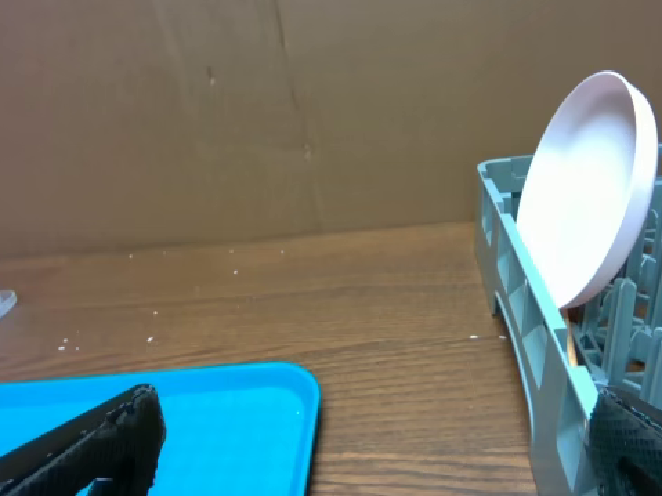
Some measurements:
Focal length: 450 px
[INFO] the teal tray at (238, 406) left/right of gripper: left
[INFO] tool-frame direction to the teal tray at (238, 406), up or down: down
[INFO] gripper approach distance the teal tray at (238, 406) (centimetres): 19.7
